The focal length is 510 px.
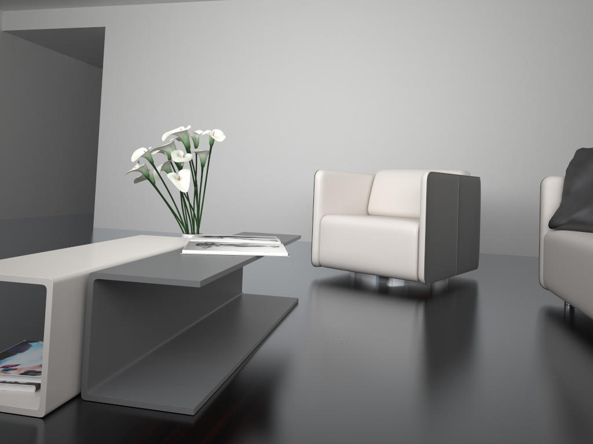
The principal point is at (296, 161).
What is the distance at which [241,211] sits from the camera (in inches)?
207

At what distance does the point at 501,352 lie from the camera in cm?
177

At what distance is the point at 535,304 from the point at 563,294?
0.26 metres

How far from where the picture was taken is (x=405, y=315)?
88.1 inches

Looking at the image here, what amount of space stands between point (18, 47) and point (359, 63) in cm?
431

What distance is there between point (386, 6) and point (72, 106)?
480 cm

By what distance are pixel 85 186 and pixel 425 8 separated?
18.2ft

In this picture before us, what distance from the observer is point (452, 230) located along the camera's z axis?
118 inches

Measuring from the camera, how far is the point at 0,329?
1812 mm

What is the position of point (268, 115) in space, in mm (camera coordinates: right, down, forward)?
(-289, -470, 5252)

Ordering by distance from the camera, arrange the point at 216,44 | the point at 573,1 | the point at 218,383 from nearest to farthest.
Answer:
the point at 218,383 < the point at 573,1 < the point at 216,44

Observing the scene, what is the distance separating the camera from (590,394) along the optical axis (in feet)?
4.69

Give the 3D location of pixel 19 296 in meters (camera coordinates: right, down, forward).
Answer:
(-1.25, 0.61, 2.30)

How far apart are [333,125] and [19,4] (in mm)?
3908

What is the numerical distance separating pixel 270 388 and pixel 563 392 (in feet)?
2.71

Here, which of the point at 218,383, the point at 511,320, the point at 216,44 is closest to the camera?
the point at 218,383

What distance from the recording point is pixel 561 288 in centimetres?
236

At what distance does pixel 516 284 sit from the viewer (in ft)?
10.3

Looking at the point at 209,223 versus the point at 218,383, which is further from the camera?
the point at 209,223

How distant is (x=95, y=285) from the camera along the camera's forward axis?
50.5 inches

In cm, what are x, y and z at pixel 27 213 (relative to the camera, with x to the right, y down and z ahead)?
(-347, 68, 658)

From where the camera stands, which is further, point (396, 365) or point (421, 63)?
point (421, 63)

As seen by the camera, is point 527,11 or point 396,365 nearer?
point 396,365
